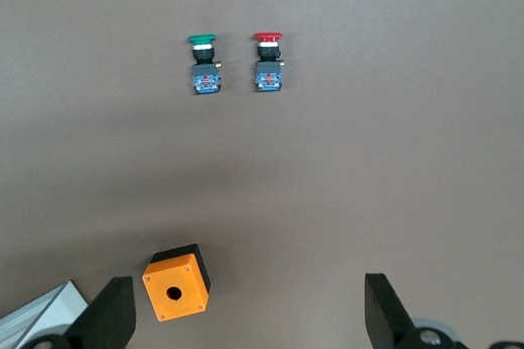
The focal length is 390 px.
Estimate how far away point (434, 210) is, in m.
0.611
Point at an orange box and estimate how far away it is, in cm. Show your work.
Pixel: (175, 278)
Edge pixels: (169, 251), (185, 315)
Apparent size = √((185 - 169)² + (315 - 251)²) = 66 px
Physical size ≈ 9.6 cm
Distance = focal length · physical size / apparent size = 390 · 9.6 / 66 = 56.7 cm
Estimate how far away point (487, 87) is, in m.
0.571
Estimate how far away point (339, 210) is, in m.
0.607
